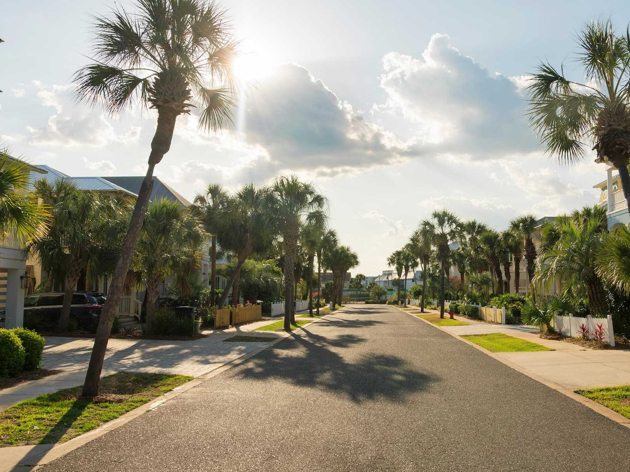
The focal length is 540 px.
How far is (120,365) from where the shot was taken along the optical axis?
1383 cm

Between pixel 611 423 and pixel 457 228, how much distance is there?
37894 millimetres

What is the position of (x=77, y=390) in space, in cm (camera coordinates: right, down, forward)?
(-432, 282, 1015)

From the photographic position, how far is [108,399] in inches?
368

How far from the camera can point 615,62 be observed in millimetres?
9947

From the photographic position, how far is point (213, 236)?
30.4 meters

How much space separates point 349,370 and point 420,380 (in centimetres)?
208

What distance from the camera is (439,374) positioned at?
1249cm

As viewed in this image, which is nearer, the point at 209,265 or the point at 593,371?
the point at 593,371

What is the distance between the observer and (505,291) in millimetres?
55894

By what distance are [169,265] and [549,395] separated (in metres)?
18.1

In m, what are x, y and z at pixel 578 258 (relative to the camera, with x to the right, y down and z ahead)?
(10.08, 0.85, 20.00)

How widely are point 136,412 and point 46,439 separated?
1752 mm

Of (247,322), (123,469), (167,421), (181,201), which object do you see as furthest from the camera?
(181,201)

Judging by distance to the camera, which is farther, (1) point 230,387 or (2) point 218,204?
(2) point 218,204

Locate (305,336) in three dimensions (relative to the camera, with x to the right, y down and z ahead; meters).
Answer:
(-0.41, 4.50, 24.29)

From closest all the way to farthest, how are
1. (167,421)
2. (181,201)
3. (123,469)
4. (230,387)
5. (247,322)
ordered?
(123,469)
(167,421)
(230,387)
(247,322)
(181,201)

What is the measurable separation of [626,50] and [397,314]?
41.2 meters

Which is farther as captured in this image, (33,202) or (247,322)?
(247,322)

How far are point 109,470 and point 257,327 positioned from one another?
21.9 m

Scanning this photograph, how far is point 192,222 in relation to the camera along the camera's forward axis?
26.1 metres

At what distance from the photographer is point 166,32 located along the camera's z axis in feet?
34.7

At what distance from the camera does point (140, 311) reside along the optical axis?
1208 inches
